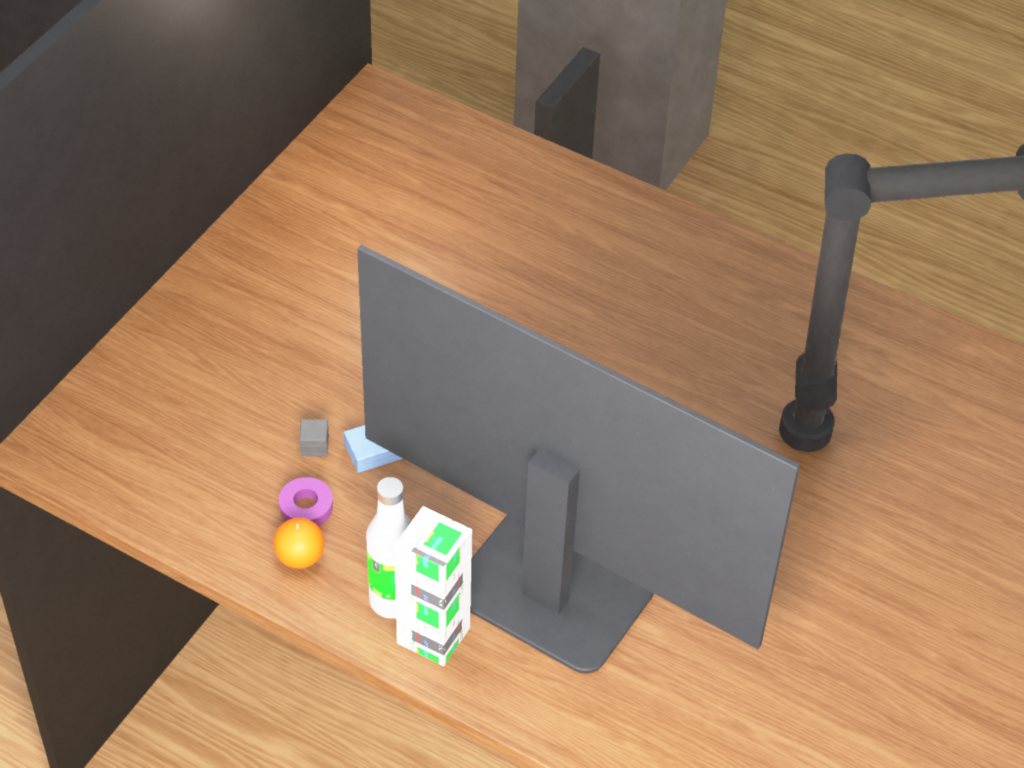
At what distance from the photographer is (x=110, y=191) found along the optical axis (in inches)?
109.06

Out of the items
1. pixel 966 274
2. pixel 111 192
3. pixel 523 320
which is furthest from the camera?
pixel 966 274

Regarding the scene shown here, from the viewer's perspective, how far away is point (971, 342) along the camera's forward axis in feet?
9.682

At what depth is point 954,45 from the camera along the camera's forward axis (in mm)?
4649

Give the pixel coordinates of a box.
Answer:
[433,585]

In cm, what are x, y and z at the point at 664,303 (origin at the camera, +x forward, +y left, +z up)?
(298.3, -21.5, 11.4)

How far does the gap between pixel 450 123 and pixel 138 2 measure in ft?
2.239

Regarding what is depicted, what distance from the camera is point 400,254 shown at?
302.9 centimetres

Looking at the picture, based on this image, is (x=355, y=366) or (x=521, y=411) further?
(x=355, y=366)

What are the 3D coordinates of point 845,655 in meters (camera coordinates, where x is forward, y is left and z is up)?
(2.615, -0.413, -0.336)

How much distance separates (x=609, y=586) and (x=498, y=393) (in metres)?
0.362

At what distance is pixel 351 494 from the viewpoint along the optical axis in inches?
108.40

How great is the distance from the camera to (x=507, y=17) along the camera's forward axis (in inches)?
183.80

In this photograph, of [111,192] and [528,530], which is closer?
[528,530]

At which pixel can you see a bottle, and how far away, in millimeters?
[384, 546], 2522 millimeters

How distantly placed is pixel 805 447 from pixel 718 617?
404 millimetres

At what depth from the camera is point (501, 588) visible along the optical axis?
2.653 meters

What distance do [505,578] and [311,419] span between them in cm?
34.6

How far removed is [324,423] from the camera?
9.128 feet
